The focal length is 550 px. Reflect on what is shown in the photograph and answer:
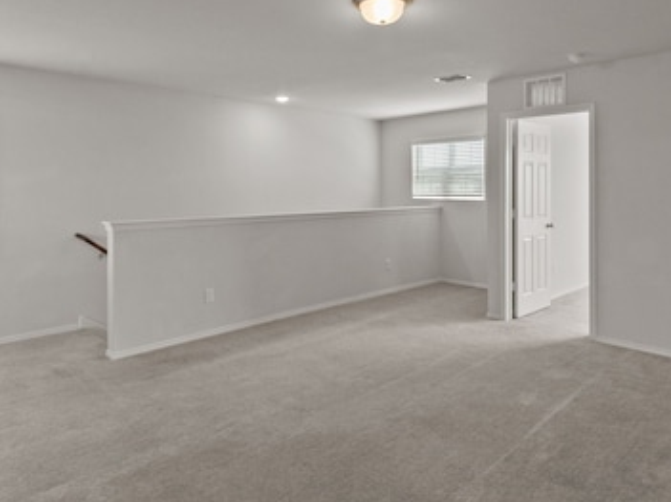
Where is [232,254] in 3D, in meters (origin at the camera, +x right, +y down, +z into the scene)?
(-1.00, 0.01, 5.33)

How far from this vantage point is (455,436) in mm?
3147

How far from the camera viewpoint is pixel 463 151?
762cm

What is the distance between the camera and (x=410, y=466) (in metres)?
2.83

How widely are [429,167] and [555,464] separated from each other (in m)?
5.75

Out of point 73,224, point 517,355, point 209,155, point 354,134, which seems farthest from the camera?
point 354,134

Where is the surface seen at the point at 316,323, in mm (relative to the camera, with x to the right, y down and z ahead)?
(-194, 704, 5621)

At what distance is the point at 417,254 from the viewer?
7589mm

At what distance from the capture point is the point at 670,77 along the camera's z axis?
427cm

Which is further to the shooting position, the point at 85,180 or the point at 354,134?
the point at 354,134

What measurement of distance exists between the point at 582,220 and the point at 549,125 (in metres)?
1.68

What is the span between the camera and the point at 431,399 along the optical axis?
3.67 meters

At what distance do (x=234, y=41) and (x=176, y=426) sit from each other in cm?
274

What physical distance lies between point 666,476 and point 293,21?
332 centimetres

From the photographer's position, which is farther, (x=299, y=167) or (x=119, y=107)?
(x=299, y=167)

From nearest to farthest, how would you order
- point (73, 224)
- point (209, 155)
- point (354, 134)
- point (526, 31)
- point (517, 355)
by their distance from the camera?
point (526, 31) → point (517, 355) → point (73, 224) → point (209, 155) → point (354, 134)

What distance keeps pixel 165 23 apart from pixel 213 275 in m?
2.39

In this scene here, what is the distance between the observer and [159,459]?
9.61 ft

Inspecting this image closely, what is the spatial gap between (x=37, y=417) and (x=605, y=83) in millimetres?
5010

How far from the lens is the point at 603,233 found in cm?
482

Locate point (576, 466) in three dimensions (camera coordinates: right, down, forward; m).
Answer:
(1.18, 1.04, 2.81)

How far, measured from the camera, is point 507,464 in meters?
2.84

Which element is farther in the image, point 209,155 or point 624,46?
point 209,155
